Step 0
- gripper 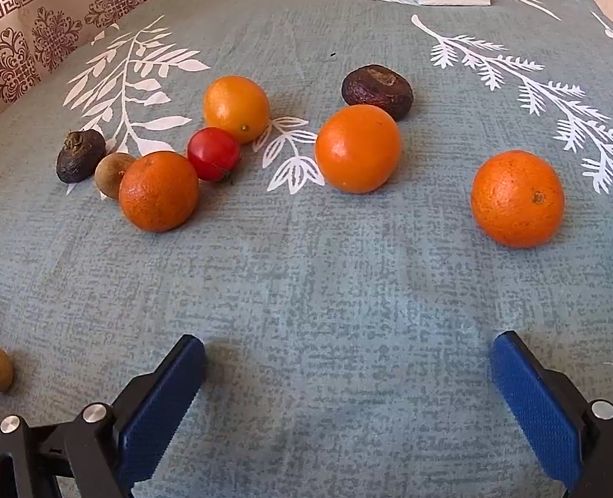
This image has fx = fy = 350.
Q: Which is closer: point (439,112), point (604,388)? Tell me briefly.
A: Closer: point (604,388)
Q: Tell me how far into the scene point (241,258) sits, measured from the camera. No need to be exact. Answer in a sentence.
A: It's roughly 6 inches from the lens.
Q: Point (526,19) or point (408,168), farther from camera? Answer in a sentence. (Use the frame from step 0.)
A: The farther one is point (526,19).
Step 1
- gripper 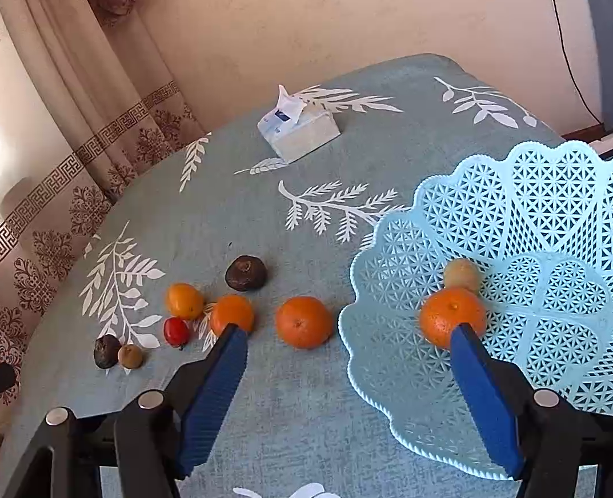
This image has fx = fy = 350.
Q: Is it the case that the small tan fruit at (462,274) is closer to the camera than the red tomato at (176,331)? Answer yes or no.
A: Yes
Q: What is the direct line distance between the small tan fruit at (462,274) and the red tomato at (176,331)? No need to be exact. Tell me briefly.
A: About 10 inches apart.
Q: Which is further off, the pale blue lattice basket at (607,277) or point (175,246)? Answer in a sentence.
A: I think point (175,246).
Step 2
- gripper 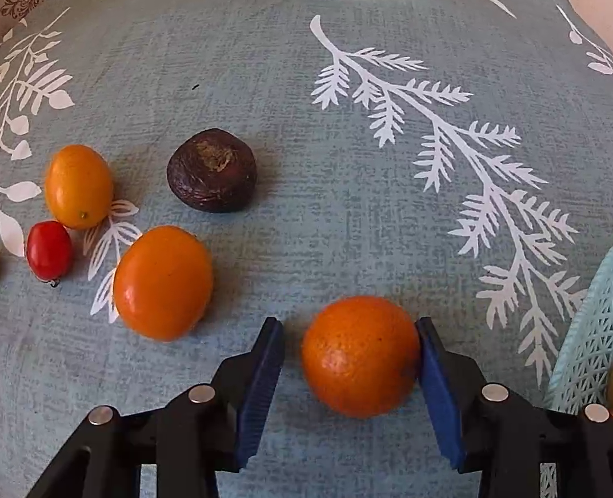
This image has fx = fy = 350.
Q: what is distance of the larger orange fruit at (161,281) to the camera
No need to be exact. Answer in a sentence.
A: That's 4 inches.
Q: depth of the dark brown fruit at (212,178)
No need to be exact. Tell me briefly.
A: Looks like 6 inches.
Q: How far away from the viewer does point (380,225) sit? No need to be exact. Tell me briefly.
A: 6 inches.
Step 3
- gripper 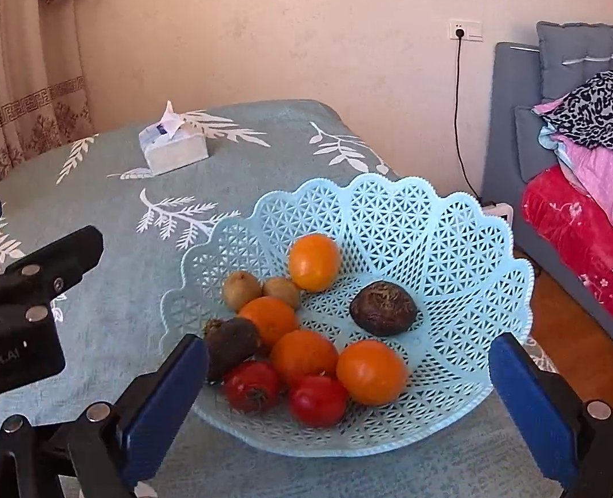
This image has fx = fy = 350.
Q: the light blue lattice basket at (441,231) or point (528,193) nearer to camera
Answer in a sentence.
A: The light blue lattice basket at (441,231) is the nearer one.
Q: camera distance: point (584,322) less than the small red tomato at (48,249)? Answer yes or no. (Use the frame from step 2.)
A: Yes
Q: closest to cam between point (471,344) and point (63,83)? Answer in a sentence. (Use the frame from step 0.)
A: It looks like point (471,344) is nearer.
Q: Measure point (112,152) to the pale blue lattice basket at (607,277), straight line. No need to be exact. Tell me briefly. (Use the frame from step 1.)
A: Approximately 39 inches.
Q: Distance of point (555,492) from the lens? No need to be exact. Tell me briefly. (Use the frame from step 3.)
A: 4 inches, roughly.
